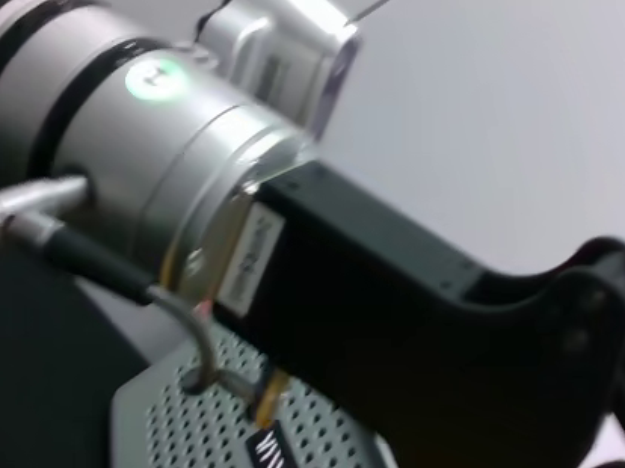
How far does the camera sit from the point at (556, 175)? Answer in a sentence.
Answer:
Along the camera's viewing axis, the point at (556, 175) is 69.0 cm out.
Can you tell how far the point at (424, 397) is from the camera? Answer in a sentence.
Answer:
Looking through the camera, the point at (424, 397) is about 20.9 cm away.
Please tell me the depth of the point at (601, 61) as seen from the camera. Answer in a sentence.
Answer:
From where the picture was taken, the point at (601, 61) is about 65.8 cm away.
whether the point at (142, 55) is farther from the viewer than the point at (574, 117)
(yes/no)
Answer:
no
Depth of the point at (151, 320) from the viewer? Answer in a sentence.
Answer:
The depth of the point at (151, 320) is 69.4 cm.
Is the point at (616, 341) out past 8.5 cm from the camera? (yes/no)
Answer:
yes
dist the point at (601, 61) to the point at (574, 117)? Answer in a sentence.
Answer:
The Euclidean distance from the point at (601, 61) to the point at (574, 117) measures 4.3 cm.
